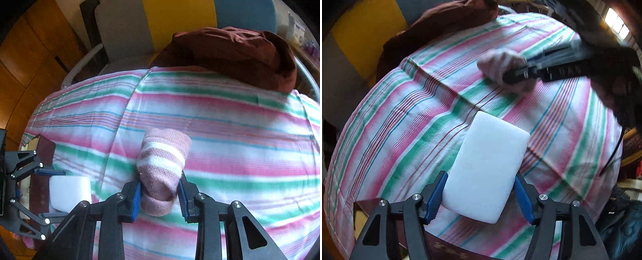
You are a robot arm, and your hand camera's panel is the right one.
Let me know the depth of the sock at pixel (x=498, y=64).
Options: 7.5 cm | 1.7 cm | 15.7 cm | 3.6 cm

15.7 cm

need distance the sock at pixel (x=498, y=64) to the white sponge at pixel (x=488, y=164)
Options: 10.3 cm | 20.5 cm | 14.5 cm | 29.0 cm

14.5 cm

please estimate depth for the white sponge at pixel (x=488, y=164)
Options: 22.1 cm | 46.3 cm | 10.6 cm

10.6 cm

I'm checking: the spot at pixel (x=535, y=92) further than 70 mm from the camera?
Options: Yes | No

Yes

